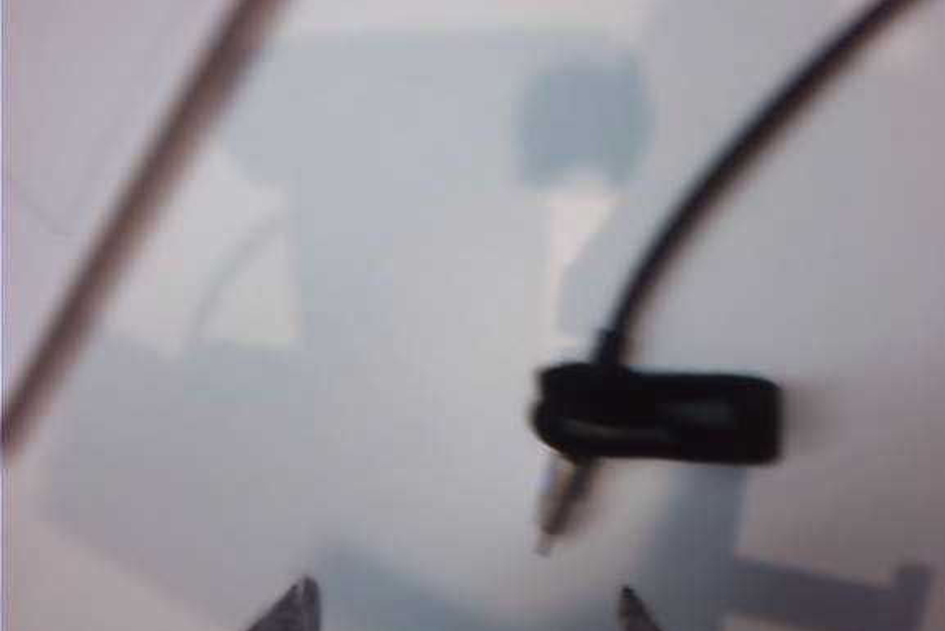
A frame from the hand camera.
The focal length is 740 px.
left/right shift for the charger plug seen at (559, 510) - right 13 millimeters
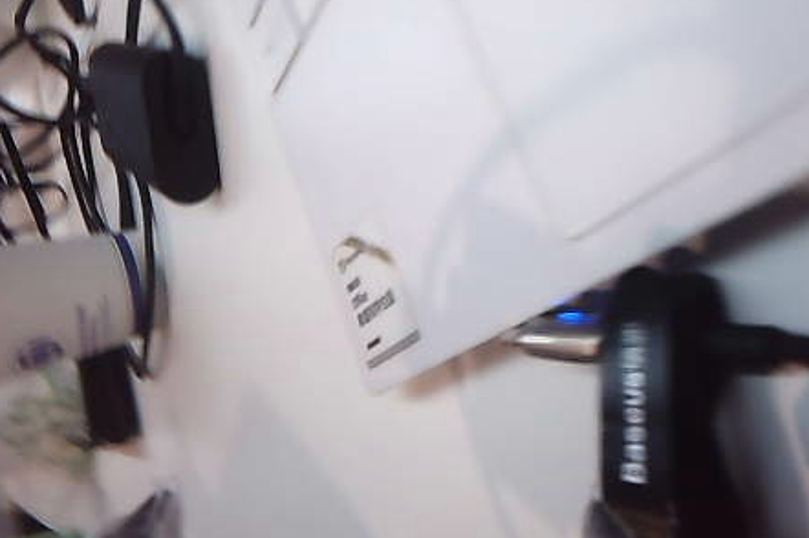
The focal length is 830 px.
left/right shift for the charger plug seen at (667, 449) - right 37 millimeters
